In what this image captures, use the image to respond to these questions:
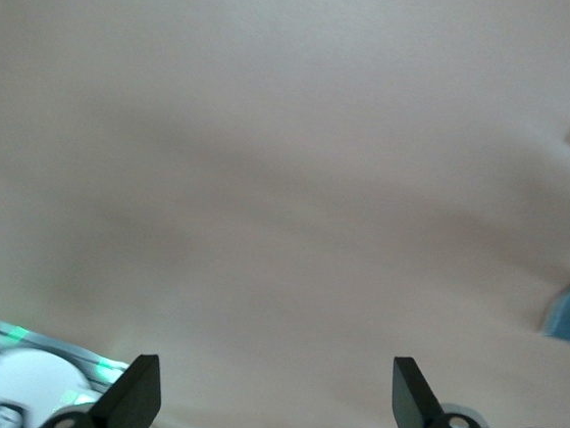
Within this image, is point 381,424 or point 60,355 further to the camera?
point 381,424

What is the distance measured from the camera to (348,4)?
1.465 feet

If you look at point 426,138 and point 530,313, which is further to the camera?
point 530,313

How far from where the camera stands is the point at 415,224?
551 mm

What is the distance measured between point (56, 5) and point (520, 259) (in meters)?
0.69

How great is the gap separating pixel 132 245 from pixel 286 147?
10.01 inches

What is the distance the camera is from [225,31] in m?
0.46

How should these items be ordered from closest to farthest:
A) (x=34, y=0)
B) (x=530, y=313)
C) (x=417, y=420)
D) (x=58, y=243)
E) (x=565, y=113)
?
(x=417, y=420) → (x=34, y=0) → (x=565, y=113) → (x=58, y=243) → (x=530, y=313)

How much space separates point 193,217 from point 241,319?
179 mm

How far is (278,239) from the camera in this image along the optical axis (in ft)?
1.82

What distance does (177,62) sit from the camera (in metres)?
0.47

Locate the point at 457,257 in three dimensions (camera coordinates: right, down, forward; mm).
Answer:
(255, 65, 571)

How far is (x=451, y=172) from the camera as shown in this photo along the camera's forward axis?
1.715 feet

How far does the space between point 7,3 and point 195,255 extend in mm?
359

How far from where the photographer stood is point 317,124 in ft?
1.63

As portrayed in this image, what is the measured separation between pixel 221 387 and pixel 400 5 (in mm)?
615

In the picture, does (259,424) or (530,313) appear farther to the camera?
(259,424)

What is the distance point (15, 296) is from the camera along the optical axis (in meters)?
0.58

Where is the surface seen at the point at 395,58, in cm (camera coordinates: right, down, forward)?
(13.3, -18.7, 46.9)

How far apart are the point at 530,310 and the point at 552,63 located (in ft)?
1.22

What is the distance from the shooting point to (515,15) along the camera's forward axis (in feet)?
1.48

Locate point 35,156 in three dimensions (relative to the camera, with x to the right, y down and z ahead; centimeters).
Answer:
(-31.4, -7.2, 50.8)

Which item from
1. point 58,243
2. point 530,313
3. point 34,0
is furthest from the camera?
point 530,313
